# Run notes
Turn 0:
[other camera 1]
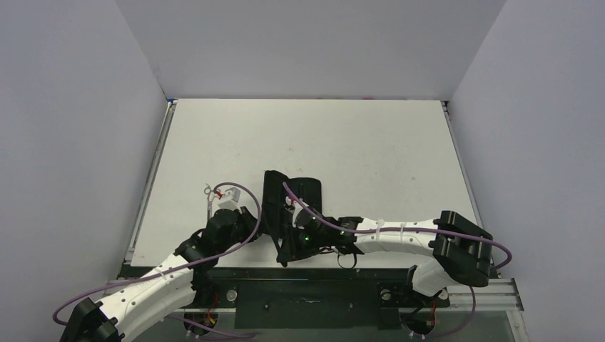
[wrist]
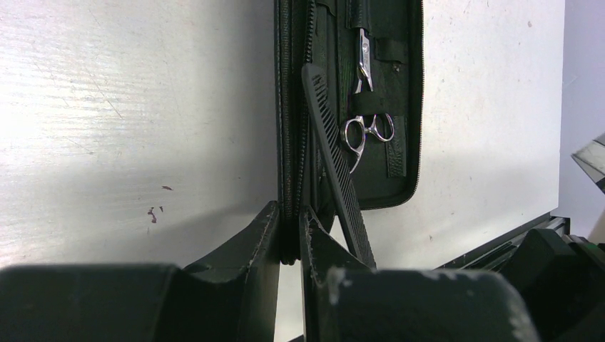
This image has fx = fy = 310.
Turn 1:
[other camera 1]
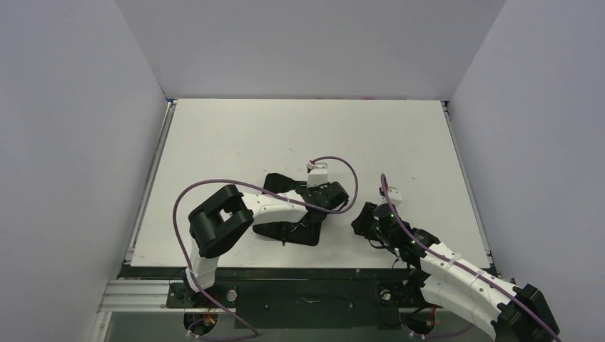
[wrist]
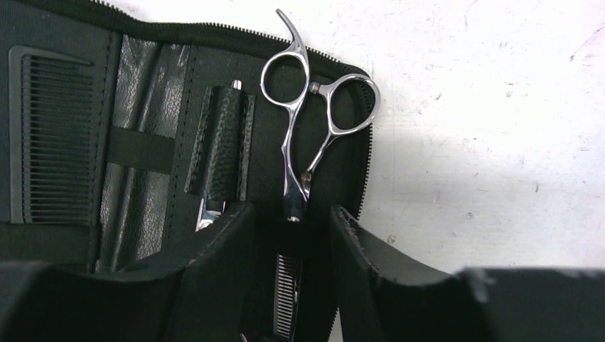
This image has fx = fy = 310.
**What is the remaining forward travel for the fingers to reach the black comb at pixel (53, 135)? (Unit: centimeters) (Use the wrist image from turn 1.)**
Close to 2.0 cm.

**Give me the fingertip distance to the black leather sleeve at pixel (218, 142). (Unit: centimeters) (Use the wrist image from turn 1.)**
Close to 4.7 cm.

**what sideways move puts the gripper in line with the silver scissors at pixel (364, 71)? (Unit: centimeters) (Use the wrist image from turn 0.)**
Probably 5.2 cm to the right.

